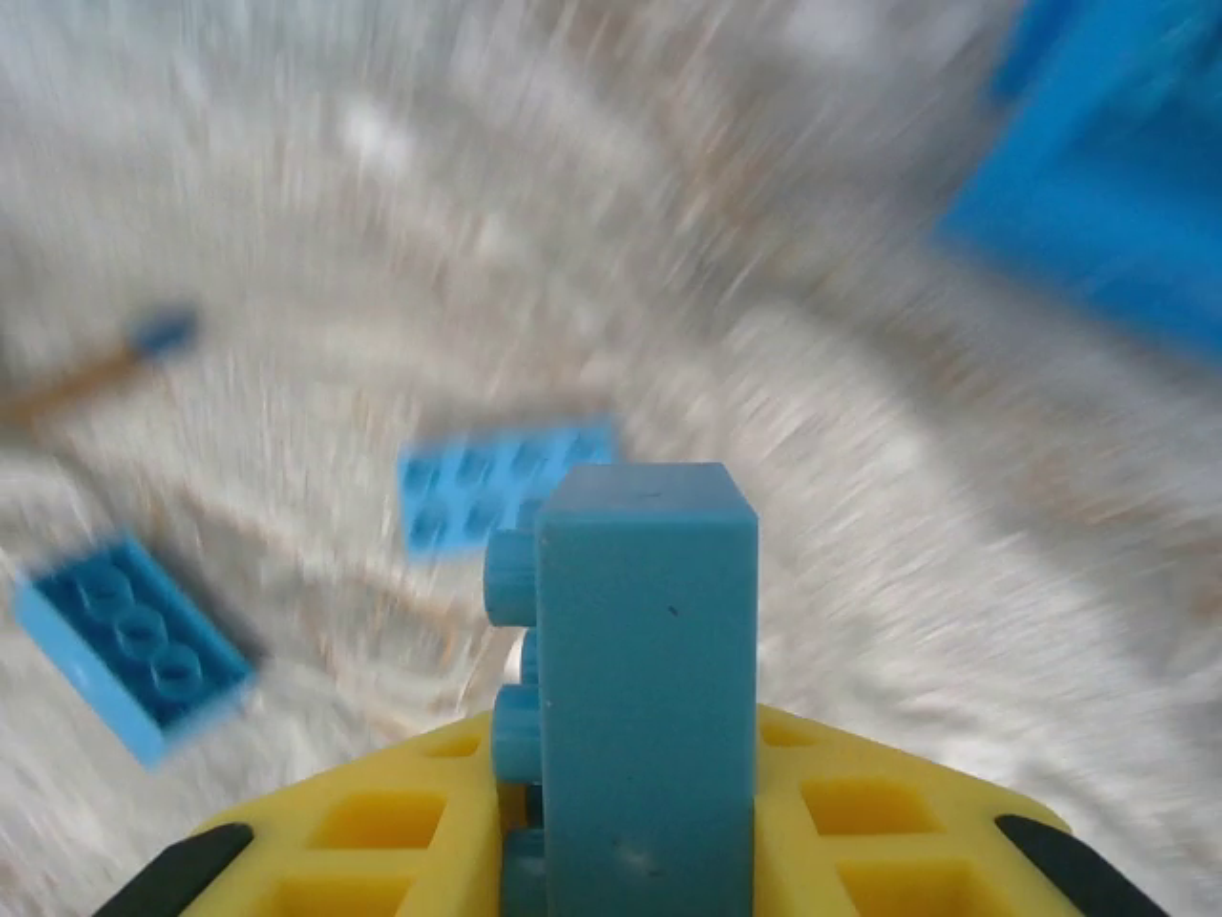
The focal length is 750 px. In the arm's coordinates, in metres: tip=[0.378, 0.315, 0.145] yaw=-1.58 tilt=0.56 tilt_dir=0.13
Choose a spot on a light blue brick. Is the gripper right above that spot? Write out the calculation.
Light blue brick: pixel (644, 652)
Spot straight below the gripper: (622, 741)
Gap right in the picture ≈ 0.005 m
Gap up in the picture ≈ 0.015 m
Picture right, in the arm's axes = (cos(yaw), sin(yaw)) = (cos(-1.58), sin(-1.58)) = (-0.009, -1.000)
Picture up, in the arm's axes = (-sin(yaw), cos(yaw)) = (1.000, -0.009)
Move = gap right * picture right + gap up * picture up = 0.005 * (-0.009, -1.000) + 0.015 * (1.000, -0.009) = (0.015, -0.005) m
Target = tip + move = (0.378, 0.315) + (0.015, -0.005) = (0.393, 0.310) m
Length of the move = sqrt(0.015^2 + (-0.005)^2) = 0.016 m
Lined up (within 0.02 m)? 0.016 < 0.02, so yes
